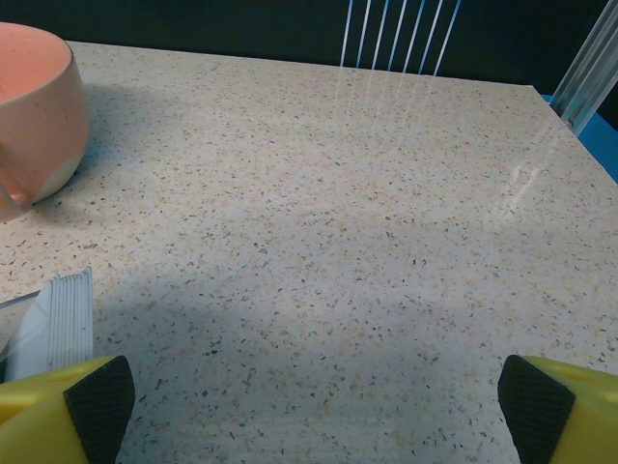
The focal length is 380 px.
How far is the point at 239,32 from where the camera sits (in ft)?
1.331

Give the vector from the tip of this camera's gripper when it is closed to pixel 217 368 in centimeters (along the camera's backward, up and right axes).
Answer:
(-8.7, -2.9, -4.6)

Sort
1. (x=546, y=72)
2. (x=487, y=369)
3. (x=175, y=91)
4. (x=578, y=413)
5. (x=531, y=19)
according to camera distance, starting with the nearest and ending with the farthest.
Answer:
1. (x=578, y=413)
2. (x=487, y=369)
3. (x=175, y=91)
4. (x=531, y=19)
5. (x=546, y=72)

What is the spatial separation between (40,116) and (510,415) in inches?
9.28

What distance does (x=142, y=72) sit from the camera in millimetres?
369

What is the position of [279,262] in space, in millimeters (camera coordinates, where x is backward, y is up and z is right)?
(-227, -16, -18)

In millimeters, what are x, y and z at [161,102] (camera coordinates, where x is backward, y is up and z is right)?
(-335, 119, -133)

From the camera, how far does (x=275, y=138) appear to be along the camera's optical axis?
1.032ft

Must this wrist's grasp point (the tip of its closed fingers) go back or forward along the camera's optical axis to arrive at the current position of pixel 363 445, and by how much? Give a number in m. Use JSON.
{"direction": "forward", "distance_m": 0.070}

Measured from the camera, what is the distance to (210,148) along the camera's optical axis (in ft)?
0.974

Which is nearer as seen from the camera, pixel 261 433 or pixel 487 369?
pixel 261 433

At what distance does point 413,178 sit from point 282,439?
0.694ft

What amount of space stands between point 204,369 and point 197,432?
2.8 cm

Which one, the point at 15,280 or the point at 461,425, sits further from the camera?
the point at 15,280

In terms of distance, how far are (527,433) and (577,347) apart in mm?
161

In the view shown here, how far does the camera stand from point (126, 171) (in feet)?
0.879

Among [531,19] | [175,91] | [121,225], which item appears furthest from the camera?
[531,19]

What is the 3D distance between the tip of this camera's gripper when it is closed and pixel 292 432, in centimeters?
8.8

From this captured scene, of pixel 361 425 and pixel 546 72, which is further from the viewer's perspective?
pixel 546 72

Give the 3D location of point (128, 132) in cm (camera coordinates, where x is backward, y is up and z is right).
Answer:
(-30.0, 8.2, -14.5)

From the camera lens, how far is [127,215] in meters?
0.240

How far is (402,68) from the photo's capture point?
17.12 inches

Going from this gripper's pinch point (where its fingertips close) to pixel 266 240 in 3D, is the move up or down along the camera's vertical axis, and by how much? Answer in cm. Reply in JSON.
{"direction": "up", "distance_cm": 3.2}

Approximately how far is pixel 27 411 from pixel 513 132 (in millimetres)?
407

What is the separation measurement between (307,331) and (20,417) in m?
0.143

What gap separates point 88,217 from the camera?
23.6cm

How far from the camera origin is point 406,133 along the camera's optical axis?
1.120 ft
